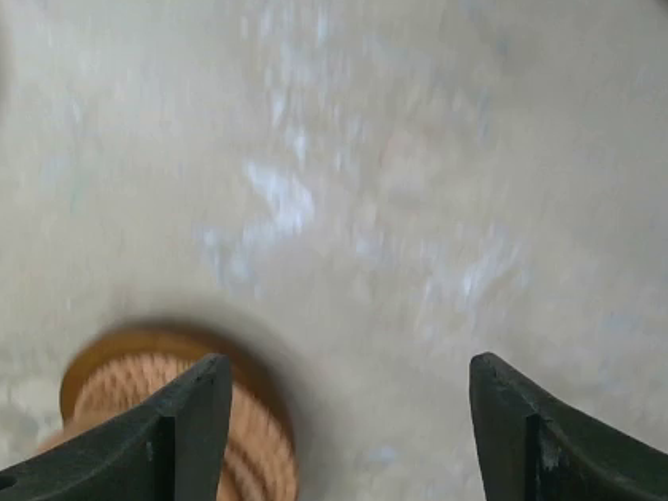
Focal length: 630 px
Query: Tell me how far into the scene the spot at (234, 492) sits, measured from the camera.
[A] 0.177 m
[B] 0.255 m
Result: B
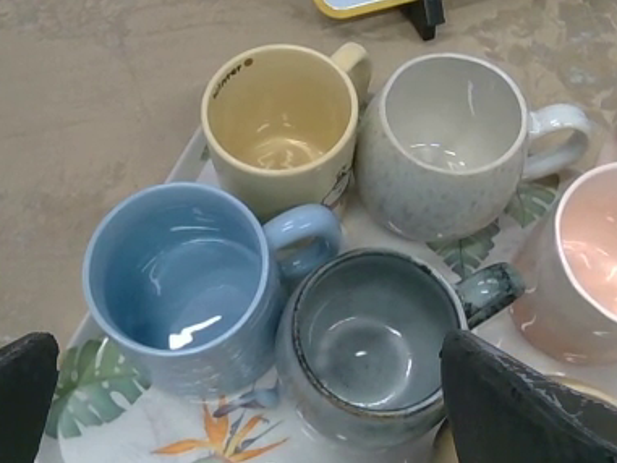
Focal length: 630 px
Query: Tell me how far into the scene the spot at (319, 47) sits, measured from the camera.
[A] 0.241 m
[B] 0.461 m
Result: B
